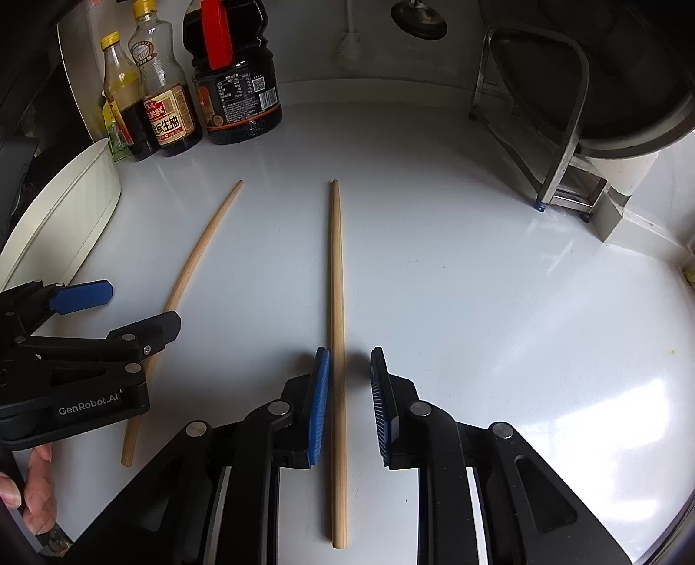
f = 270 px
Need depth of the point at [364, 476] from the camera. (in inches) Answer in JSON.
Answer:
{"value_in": 4.0}
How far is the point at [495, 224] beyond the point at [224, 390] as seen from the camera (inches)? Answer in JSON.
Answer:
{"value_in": 2.3}
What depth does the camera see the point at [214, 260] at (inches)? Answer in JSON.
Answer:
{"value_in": 6.6}
